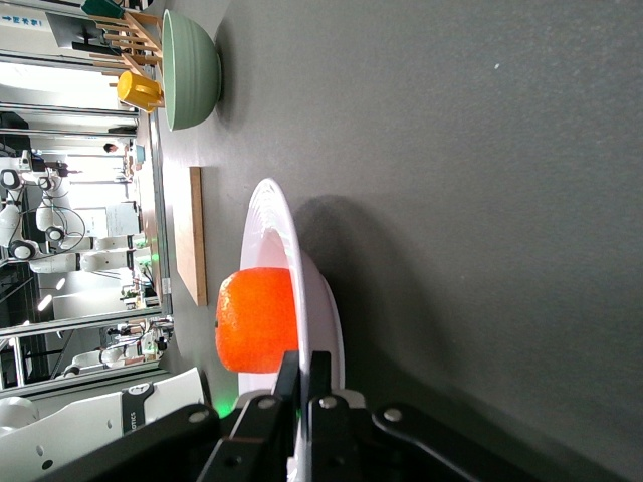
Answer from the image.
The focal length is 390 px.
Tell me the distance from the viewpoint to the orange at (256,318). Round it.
I'd say 20 cm.

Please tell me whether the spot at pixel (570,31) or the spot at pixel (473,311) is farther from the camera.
It's the spot at pixel (473,311).

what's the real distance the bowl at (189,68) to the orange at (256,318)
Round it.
Looks like 32 cm.

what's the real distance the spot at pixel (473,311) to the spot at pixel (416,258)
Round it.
Roughly 4 cm in a straight line.

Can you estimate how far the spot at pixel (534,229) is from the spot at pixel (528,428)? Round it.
I get 6 cm.

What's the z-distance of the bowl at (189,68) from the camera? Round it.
About 41 cm.

